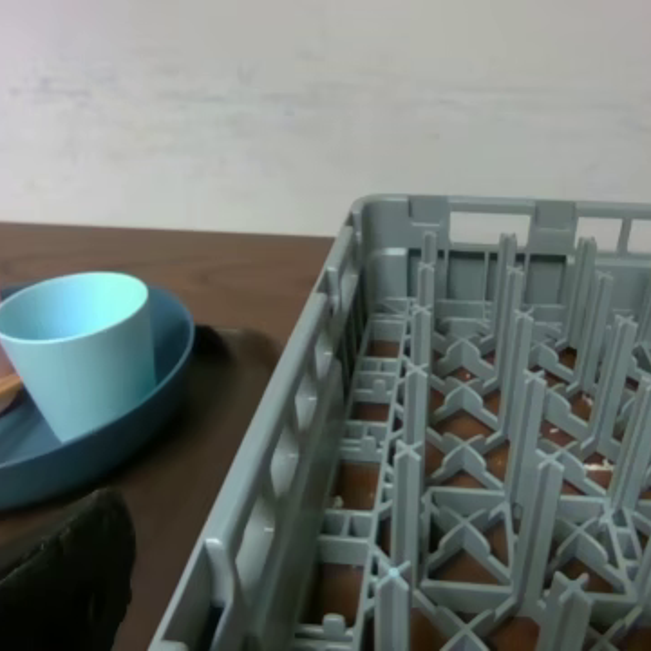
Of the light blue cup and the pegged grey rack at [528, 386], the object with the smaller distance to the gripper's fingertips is the pegged grey rack.
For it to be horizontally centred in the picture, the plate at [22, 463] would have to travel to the right.
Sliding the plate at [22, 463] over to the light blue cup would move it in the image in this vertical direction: up.
